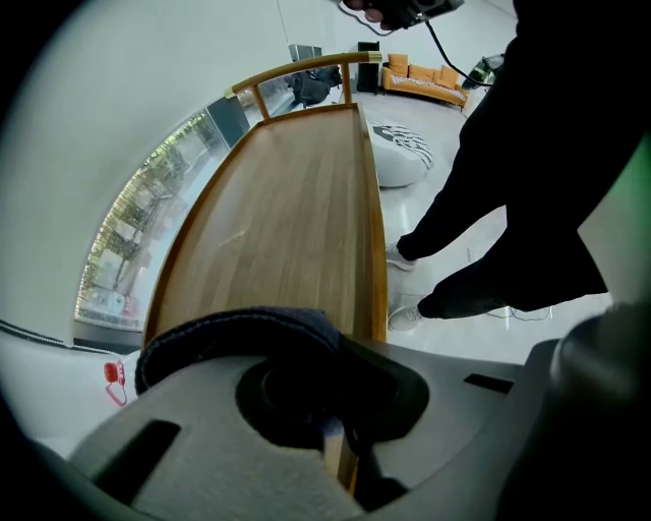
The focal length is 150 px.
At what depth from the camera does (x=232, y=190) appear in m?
0.224

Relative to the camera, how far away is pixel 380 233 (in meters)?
0.140

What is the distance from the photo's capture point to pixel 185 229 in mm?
198

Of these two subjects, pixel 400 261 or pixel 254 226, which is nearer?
pixel 254 226

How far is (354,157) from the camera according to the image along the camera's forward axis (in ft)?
0.683

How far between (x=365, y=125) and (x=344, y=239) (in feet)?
0.764

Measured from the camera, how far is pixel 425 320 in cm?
70.1

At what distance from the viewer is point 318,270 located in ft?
0.483

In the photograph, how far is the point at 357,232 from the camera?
156 mm

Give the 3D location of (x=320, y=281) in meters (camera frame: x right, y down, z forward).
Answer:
(-0.004, 0.022, 0.142)

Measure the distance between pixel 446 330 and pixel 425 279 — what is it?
0.306 m

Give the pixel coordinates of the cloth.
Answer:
(240, 328)

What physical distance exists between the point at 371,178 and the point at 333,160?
3.36 inches

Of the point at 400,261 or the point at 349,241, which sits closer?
the point at 349,241

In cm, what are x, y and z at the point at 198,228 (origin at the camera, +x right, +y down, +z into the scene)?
(-19.8, -4.6, 19.9)

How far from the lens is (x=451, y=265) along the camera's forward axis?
780 millimetres

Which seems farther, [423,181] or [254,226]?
[423,181]

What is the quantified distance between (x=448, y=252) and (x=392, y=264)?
397 millimetres
